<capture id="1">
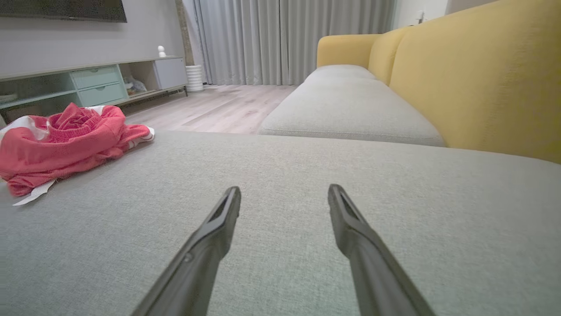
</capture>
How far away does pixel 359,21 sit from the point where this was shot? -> 3021 mm
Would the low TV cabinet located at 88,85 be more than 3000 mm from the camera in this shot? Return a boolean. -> false
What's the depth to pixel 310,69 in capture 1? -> 3471 mm
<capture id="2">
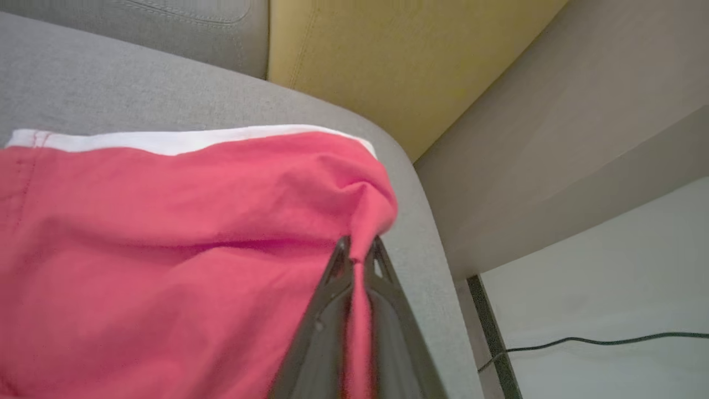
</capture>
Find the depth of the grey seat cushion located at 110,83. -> 195 mm
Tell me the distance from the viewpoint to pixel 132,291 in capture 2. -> 128 mm
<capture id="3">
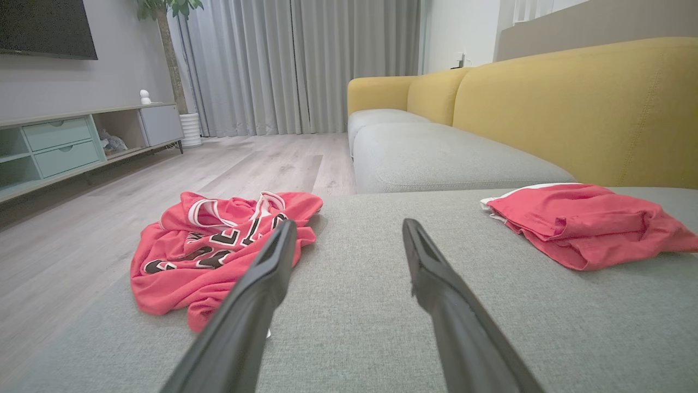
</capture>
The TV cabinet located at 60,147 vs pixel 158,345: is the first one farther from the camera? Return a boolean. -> true
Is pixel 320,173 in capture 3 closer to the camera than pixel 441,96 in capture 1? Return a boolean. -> false
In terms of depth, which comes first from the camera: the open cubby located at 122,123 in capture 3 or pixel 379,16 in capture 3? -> the open cubby located at 122,123 in capture 3
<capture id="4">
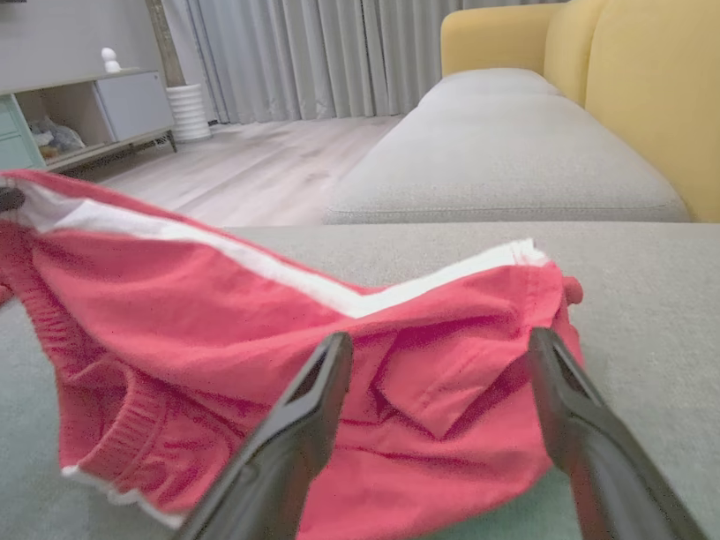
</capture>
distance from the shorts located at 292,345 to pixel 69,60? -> 3278 mm
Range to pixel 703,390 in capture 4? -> 192 mm
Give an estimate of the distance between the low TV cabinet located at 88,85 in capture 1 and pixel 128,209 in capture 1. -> 2224 mm
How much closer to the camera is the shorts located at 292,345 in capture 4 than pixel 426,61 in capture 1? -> 663 mm
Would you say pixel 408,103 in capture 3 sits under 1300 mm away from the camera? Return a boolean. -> false
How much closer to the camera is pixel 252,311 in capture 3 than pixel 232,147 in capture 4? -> 3030 mm
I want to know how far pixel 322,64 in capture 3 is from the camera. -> 3412 mm
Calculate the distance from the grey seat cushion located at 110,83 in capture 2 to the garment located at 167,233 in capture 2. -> 151 mm
